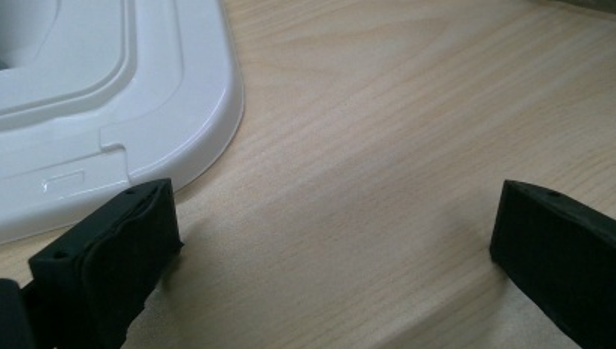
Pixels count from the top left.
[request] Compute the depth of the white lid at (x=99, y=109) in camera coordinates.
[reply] 11.2cm
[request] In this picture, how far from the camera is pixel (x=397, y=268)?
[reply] 9.6cm
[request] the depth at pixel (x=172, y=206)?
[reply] 8.3cm
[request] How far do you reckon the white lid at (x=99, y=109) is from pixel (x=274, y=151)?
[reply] 6.2cm
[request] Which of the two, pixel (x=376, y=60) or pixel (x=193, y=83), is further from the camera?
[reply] pixel (x=376, y=60)
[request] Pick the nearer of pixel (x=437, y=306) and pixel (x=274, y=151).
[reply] pixel (x=437, y=306)
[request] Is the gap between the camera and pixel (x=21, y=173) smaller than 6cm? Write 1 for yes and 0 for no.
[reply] 0
